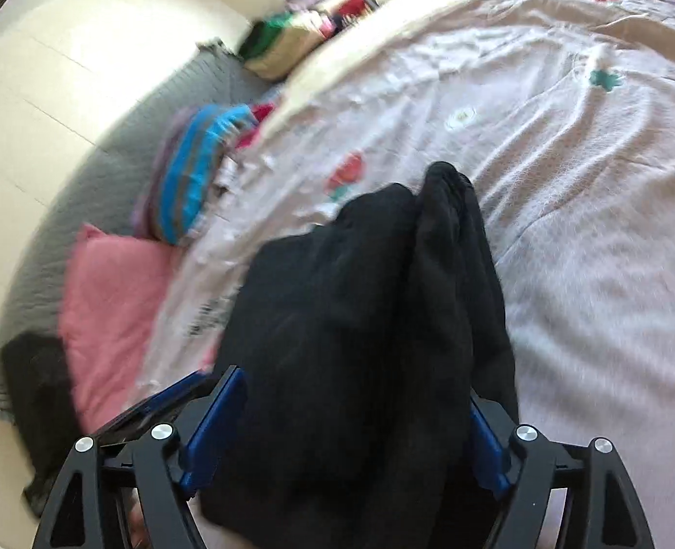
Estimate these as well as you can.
quick q: pixel (291,64) under 60 centimeters from the cam? Answer in JSON.

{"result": false}

quick q: pixel (188,284) under 30 centimeters from the cam? Answer in JSON.

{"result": false}

quick q: pixel (406,338) under 5 centimeters from the cam? Answer in JSON.

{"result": false}

quick q: pixel (331,173) under 80 centimeters from the cam? Answer in JSON.

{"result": true}

quick q: pixel (211,315) under 68 centimeters from the cam? Answer in JSON.

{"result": true}

